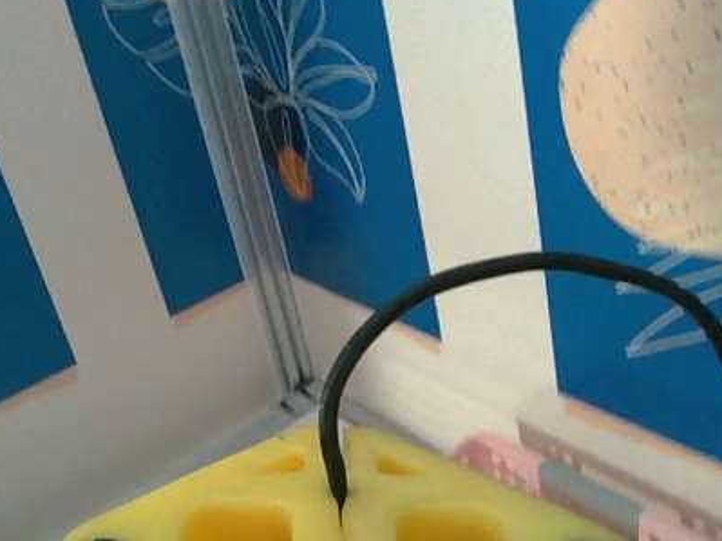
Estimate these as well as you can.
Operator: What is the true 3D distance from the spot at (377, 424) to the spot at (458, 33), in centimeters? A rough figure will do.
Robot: 45 centimeters.
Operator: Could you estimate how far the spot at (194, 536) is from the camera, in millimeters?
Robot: 72 millimeters.
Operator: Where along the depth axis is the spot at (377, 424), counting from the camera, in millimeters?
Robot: 778 millimeters.
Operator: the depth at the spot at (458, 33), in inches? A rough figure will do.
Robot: 18 inches.
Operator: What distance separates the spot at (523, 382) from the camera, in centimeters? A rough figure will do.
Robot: 58 centimeters.
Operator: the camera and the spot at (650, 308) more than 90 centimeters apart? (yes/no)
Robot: No.
